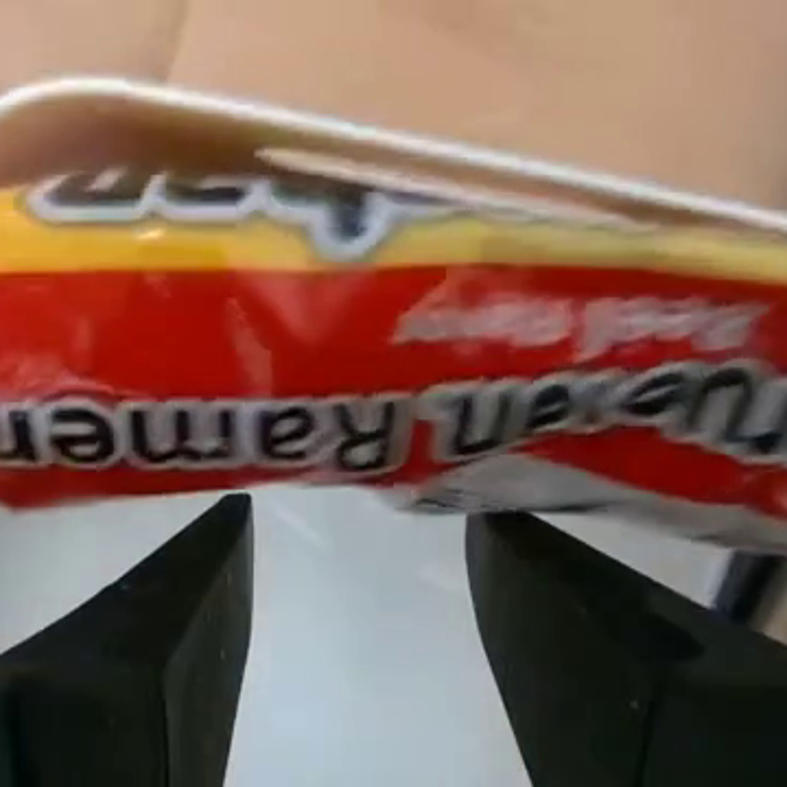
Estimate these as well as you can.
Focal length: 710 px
How far is the red ramen packet near 329,372 from where the fingertips are? In cm, please.

About 5.5 cm.

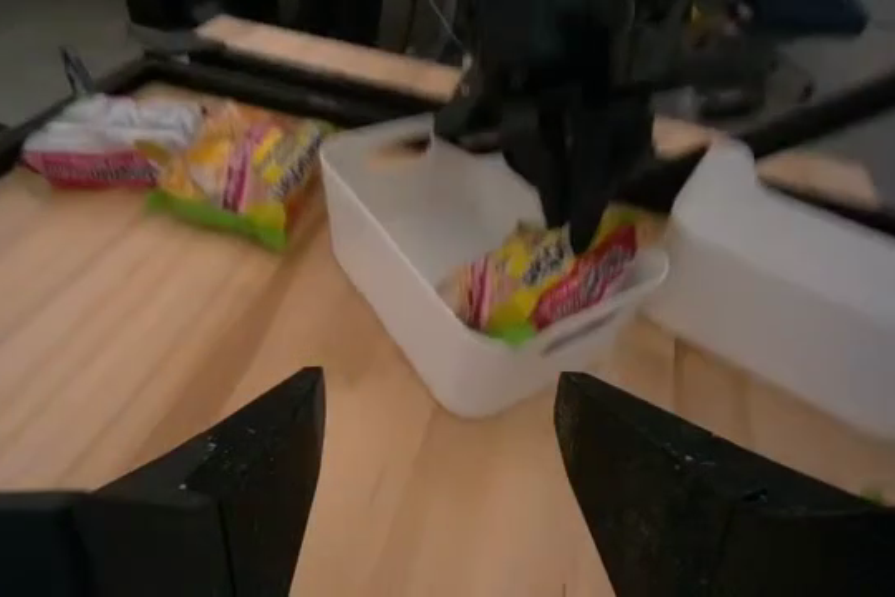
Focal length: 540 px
How far is the packet near 554,274 from where the fingertips are? In cm, please.

About 20.0 cm.

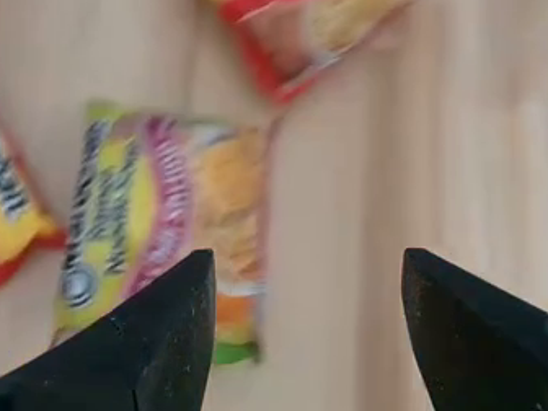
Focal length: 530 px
How far is the green-edged packet near 163,225 from where the fingertips are? In cm, please.

About 16.2 cm.

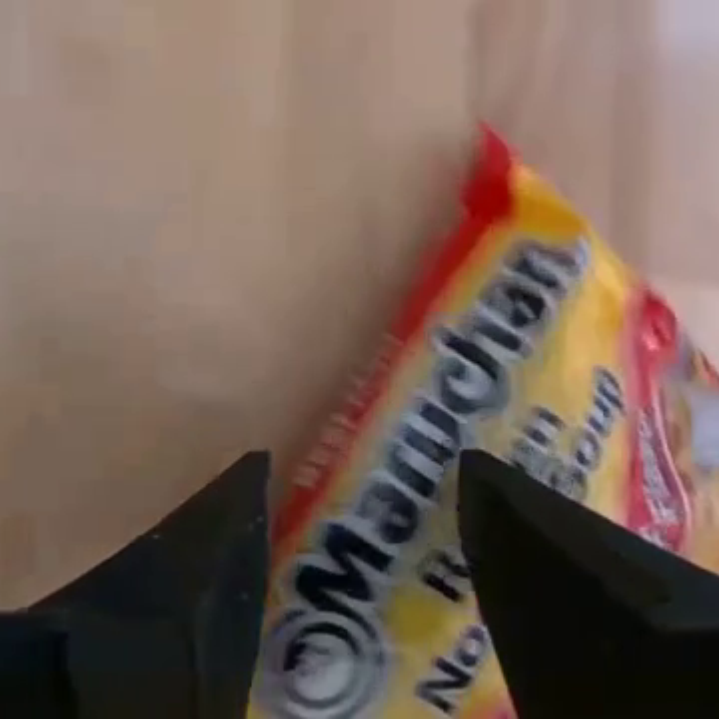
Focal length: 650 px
How far is the packet near 496,380 from where the fingertips are? In cm, please.

About 2.8 cm.

